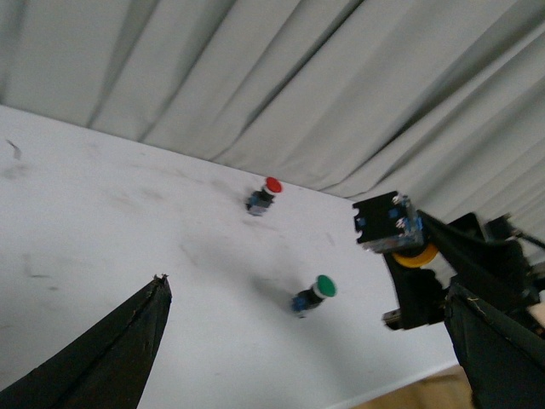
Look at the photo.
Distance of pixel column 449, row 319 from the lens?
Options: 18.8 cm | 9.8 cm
9.8 cm
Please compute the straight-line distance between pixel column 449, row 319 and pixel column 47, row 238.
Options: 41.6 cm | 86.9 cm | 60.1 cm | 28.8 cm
41.6 cm
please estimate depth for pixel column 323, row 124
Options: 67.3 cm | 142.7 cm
67.3 cm
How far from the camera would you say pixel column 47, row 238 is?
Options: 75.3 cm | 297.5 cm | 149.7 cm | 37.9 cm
37.9 cm
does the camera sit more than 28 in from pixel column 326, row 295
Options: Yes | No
No
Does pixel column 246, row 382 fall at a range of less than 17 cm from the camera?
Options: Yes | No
No
